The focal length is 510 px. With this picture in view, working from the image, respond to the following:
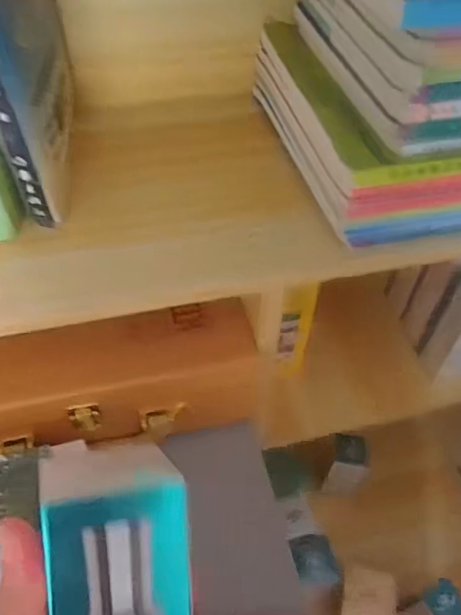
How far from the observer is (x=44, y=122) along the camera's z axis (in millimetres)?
335

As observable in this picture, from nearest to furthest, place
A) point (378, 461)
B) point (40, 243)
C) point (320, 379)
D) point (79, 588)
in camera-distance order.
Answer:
1. point (79, 588)
2. point (40, 243)
3. point (320, 379)
4. point (378, 461)

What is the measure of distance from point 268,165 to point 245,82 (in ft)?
0.237

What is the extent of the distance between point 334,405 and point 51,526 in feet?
1.497

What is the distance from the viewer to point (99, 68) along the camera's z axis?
411 mm

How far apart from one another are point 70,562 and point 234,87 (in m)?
0.393

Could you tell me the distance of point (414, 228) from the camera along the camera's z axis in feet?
1.115

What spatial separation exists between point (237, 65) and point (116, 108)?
0.107 meters

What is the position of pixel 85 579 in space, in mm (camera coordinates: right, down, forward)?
(-47, 88, 161)

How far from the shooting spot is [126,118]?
429mm

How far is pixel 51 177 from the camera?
0.338m

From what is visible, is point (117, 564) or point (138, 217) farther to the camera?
point (138, 217)

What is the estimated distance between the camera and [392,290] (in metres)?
0.640

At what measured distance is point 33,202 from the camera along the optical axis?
1.093 ft

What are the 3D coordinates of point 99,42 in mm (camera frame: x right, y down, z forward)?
(-99, -201, 405)

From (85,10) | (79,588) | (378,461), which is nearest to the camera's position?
(79,588)

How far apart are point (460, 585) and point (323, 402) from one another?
1.308ft

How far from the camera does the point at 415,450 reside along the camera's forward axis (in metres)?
0.819

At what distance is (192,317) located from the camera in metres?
0.410

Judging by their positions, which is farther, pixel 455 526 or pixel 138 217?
pixel 455 526

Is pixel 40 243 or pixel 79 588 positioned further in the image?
pixel 40 243

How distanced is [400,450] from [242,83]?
641 mm

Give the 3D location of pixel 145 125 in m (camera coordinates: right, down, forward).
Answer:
(-0.070, -0.150, 0.435)
